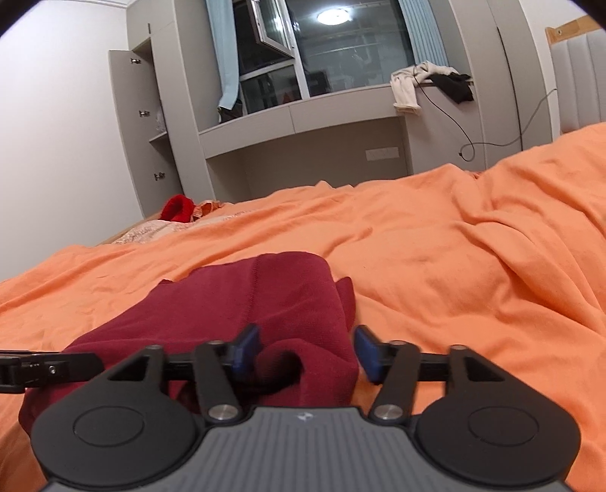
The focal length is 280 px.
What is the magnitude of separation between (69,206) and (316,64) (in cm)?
226.6

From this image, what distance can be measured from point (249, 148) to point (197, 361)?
8.025 ft

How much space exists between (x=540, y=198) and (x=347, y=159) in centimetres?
201.6

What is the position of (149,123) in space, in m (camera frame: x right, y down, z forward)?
(-1.334, -1.174, 1.868)

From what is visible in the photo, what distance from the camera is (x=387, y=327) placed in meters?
0.207

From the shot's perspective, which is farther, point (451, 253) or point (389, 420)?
point (451, 253)

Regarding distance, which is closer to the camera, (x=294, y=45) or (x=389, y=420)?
(x=389, y=420)

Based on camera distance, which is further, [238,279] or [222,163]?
[222,163]

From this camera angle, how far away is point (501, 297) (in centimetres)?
19.3

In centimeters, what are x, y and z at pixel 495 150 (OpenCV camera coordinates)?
(112.7, -67.7, 130.6)

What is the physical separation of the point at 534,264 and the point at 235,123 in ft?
6.240

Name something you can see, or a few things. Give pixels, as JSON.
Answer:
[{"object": "garment", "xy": [265, 299]}]

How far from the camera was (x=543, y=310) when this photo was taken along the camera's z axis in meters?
0.157

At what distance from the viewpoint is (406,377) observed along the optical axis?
7.4 cm

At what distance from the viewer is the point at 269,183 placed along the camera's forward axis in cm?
237.6

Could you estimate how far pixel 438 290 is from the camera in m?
0.224

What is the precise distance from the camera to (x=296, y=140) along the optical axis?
2152 millimetres

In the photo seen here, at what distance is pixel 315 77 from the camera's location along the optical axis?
2.095m
